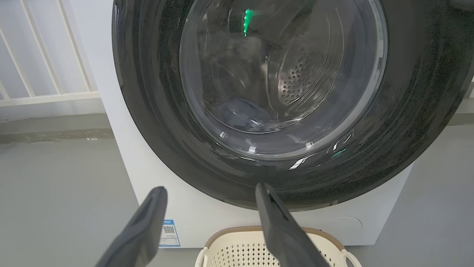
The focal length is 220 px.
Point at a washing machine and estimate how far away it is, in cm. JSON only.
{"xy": [288, 88], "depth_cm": 37.0}
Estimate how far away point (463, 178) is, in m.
0.74
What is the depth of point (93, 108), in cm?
114.9
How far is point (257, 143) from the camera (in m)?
0.41
